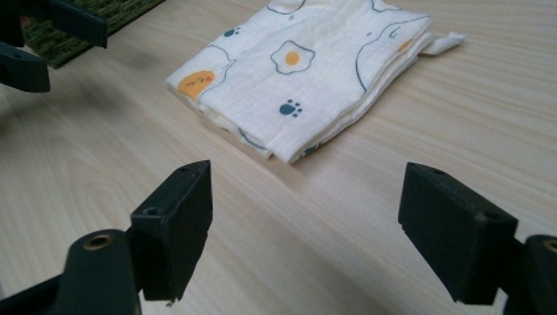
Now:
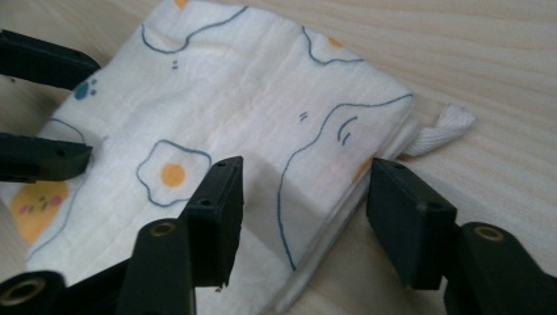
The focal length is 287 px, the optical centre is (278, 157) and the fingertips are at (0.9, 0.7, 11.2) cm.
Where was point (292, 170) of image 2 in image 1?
[364, 50]
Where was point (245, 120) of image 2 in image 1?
[335, 36]
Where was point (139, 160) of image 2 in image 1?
[273, 51]
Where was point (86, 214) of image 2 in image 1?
[236, 75]
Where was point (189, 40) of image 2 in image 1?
[304, 2]
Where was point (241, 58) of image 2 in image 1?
[334, 8]
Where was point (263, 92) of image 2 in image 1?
[345, 25]
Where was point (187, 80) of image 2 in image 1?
[302, 18]
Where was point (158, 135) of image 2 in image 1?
[286, 38]
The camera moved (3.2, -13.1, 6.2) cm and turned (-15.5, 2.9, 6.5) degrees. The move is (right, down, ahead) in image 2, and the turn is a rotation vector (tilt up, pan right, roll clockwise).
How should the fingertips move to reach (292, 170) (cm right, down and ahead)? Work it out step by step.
Match in image 1: (364, 50)
Lens distortion: small
With the camera's turn undone = (364, 50) rotated by (15.5, -2.9, -6.5) degrees = (342, -59)
Shift in y = -59 - 170 = -229 px
Pixels from centre = -59 - 157 = -216 px
Depth = (focal length * move down - pixels from centre * move ahead) / shift = (287 * (-13.1) - (-216) * 6.2) / (-229) = (-3759.7 - (-1339.2)) / (-229) = -2420.5 / (-229) = 10.6 cm
Right of the camera = (x - centre x) * depth / focal length = (292 - 278) * 10.6 / 287 = 0.5 cm
Down from the camera = (y - centre y) * depth / focal length = (170 - 157) * 10.6 / 287 = 0.5 cm
From the fingertips = (right, down, depth) - fingertips = (0.5, 0.5, 10.6) - (0.9, 0.7, 11.2) = (-0.4, -0.2, -0.6) cm
Between the fingers? yes
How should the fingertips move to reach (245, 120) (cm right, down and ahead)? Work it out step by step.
Match in image 1: (335, 36)
Lens distortion: small
With the camera's turn undone = (335, 36) rotated by (15.5, -2.9, -6.5) degrees = (307, -75)
Shift in y = -75 - 120 = -195 px
Pixels from centre = -75 - 157 = -232 px
Depth = (focal length * move down - pixels from centre * move ahead) / shift = (287 * (-13.1) - (-232) * 6.2) / (-195) = (-3759.7 - (-1438.4)) / (-195) = -2321.3 / (-195) = 11.9 cm
Right of the camera = (x - centre x) * depth / focal length = (245 - 278) * 11.9 / 287 = -1.4 cm
Down from the camera = (y - centre y) * depth / focal length = (120 - 157) * 11.9 / 287 = -1.5 cm
From the fingertips = (right, down, depth) - fingertips = (-1.4, -1.5, 11.9) - (0.9, 0.7, 11.2) = (-2.3, -2.2, 0.7) cm
Between the fingers? no
